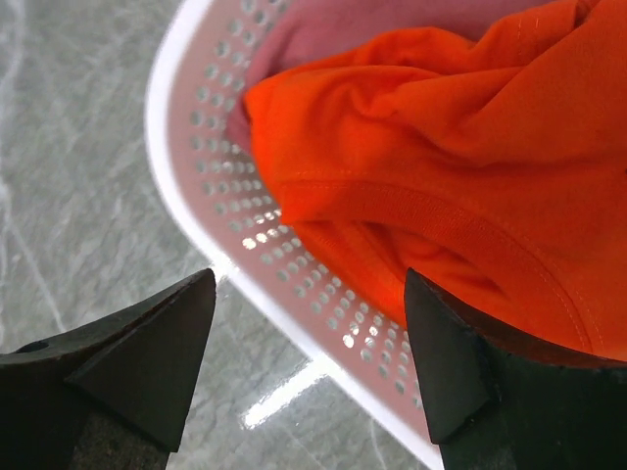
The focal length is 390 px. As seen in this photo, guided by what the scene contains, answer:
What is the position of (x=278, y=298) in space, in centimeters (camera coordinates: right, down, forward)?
(-1.9, 3.0, 17.7)

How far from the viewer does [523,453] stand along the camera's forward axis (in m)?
0.066

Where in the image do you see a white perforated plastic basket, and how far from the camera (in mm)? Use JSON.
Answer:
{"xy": [211, 147], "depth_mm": 200}

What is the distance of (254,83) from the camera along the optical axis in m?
0.200

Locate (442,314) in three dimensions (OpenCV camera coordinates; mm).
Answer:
(32, 22, 101)

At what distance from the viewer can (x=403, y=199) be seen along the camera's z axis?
0.179 meters

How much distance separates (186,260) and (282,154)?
13.6cm

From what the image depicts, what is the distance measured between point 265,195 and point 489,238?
4.91 inches

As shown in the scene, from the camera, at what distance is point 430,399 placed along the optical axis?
11.3cm

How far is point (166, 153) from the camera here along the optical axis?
17.5 centimetres

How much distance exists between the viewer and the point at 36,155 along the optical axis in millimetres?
287

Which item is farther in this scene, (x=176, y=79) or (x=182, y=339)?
(x=176, y=79)

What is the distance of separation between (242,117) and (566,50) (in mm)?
148

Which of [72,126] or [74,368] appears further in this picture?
[72,126]

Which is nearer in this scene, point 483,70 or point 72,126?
point 483,70

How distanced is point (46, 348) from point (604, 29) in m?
0.194

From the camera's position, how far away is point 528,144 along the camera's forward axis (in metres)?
0.156

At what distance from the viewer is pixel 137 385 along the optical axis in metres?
0.089
